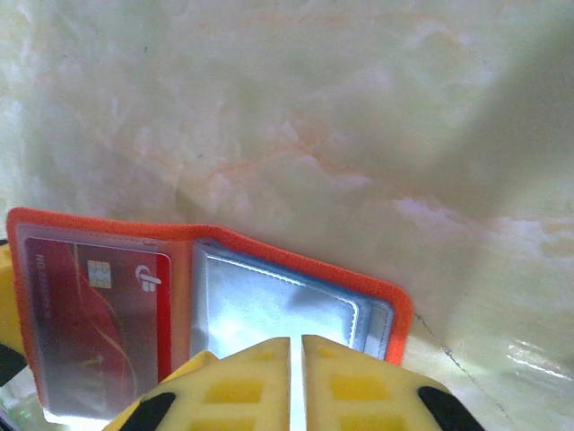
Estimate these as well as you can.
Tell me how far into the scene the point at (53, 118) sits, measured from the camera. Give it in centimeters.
Approximately 16 centimeters

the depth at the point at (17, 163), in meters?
Approximately 0.19 meters

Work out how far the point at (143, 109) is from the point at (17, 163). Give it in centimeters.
Approximately 11 centimeters

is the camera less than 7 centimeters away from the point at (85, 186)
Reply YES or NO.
NO

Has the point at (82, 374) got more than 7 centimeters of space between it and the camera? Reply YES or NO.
YES

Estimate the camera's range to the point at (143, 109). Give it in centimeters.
Approximately 13 centimeters

